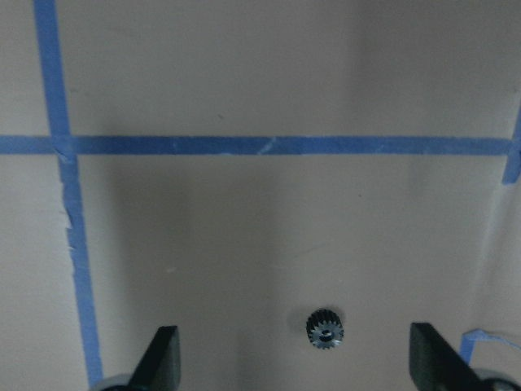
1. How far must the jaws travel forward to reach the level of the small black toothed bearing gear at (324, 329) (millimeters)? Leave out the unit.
63
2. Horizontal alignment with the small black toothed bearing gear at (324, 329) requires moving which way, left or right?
right
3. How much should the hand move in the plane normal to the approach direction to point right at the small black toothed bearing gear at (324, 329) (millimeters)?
right 24 / down 29
